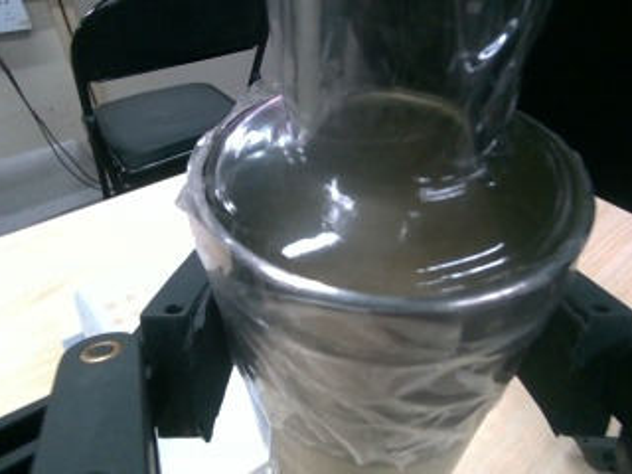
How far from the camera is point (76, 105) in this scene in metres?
1.330

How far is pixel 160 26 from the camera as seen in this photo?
0.858 metres

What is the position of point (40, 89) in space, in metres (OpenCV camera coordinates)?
(-0.802, -0.428, 1.255)

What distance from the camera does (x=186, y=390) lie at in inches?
2.86

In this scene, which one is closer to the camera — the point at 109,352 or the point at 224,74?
the point at 109,352

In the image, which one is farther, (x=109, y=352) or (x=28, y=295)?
(x=28, y=295)

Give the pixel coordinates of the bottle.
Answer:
[380, 287]

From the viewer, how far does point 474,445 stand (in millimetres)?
274

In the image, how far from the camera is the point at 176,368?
2.83 inches

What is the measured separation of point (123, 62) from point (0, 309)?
2.127 feet

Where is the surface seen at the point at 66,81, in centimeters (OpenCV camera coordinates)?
(-74.1, -46.0, 127.7)

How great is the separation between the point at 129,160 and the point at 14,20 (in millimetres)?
529

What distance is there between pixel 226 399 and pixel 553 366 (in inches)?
10.39

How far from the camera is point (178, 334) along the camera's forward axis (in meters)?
0.071

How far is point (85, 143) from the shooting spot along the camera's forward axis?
1412 mm

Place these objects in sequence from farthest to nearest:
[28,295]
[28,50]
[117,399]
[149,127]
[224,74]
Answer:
[224,74] → [28,50] → [149,127] → [28,295] → [117,399]

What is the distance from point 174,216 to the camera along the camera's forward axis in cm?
46.0

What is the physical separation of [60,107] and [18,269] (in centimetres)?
112.0
